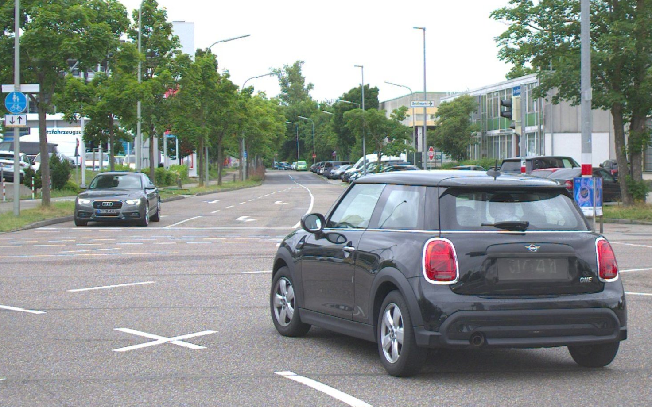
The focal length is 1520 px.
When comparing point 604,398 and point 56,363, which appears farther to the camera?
point 56,363

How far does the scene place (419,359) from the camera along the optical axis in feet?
33.7

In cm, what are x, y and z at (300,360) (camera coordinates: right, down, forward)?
(-19, 118, 1146)

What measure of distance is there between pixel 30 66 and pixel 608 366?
31.9 meters

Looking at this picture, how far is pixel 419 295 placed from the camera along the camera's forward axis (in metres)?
10.4

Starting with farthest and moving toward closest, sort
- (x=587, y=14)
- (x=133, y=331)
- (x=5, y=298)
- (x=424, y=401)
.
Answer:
(x=587, y=14) > (x=5, y=298) > (x=133, y=331) > (x=424, y=401)

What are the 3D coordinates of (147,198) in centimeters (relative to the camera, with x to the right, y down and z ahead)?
(-452, -12, 3857)

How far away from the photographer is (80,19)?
42296mm

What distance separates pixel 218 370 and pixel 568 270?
2.59 metres

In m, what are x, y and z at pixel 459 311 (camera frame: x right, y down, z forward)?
(0.87, 0.70, 9.89)

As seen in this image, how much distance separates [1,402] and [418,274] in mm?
2834

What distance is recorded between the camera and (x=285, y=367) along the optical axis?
36.1ft

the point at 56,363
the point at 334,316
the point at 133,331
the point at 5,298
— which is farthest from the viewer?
the point at 5,298

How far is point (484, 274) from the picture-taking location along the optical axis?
995cm

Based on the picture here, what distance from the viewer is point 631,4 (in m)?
45.0

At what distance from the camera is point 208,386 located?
1010cm

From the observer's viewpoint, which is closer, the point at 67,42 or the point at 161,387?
the point at 161,387

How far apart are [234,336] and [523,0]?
110 ft

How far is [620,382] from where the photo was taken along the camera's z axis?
10361 mm

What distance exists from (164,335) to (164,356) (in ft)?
4.10

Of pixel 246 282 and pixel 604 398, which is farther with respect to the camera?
pixel 246 282

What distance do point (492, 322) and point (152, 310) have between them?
5663 millimetres

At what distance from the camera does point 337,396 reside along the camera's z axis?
9735 mm
